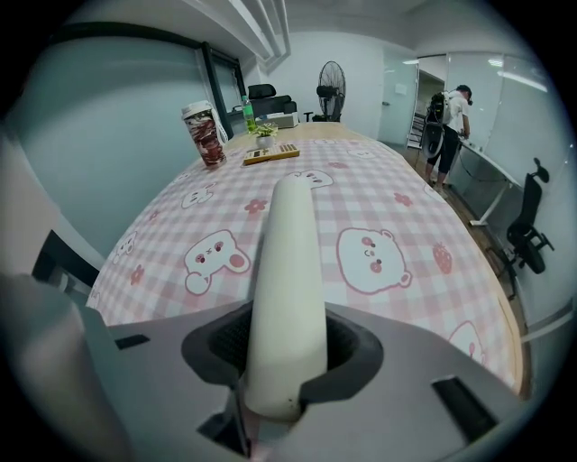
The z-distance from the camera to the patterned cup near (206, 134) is 286 millimeters.
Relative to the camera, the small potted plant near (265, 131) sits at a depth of 359 millimeters.
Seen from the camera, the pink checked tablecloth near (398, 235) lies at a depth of 142 millimeters.
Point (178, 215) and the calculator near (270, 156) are 255 millimeters apart.
